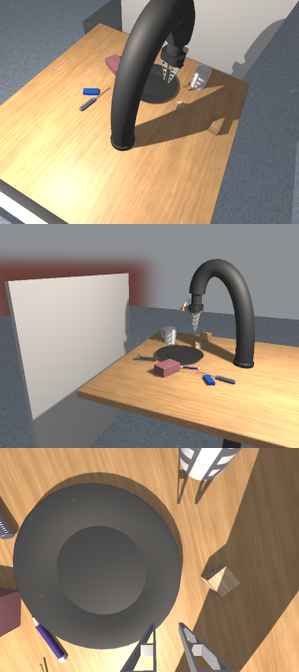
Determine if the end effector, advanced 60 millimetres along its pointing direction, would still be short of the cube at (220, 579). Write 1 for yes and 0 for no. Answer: 1
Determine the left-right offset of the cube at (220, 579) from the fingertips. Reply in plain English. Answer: Around 79 millimetres right.
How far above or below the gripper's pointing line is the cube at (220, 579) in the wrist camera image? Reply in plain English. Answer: Target offset 18 millimetres up.
